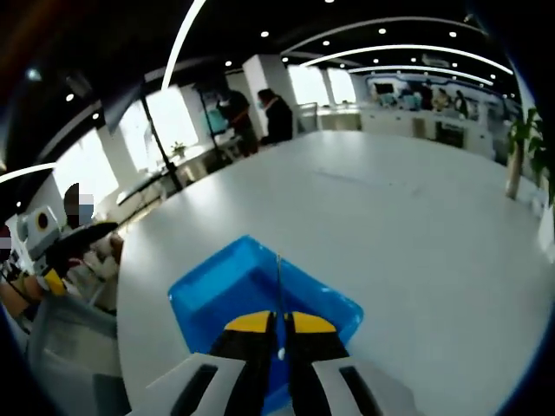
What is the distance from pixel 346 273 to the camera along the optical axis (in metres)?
0.205

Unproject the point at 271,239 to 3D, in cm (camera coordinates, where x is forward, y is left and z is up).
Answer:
(29.3, 1.3, -2.9)

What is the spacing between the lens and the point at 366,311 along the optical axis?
0.158m

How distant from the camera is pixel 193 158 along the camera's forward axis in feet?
5.833

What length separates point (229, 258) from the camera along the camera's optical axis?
8.45 inches

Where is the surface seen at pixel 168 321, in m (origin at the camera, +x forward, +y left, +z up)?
(0.193, 0.154, -0.140)

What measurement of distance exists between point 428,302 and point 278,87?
4.005 m

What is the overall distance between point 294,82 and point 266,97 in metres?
3.318

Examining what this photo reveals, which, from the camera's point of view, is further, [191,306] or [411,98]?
[411,98]

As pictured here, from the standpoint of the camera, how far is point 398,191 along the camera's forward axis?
1.039 ft

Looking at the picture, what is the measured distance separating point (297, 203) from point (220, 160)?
5.520 ft

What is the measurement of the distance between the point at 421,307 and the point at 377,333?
0.058 m

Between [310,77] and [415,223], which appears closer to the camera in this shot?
[415,223]

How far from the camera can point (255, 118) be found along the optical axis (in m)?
3.669

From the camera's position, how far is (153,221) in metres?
0.514

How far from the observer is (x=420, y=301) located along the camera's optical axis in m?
0.141

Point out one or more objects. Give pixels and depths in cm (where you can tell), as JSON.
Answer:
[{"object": "container", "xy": [195, 289], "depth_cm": 19.3}, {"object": "tweezers", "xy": [279, 282]}]
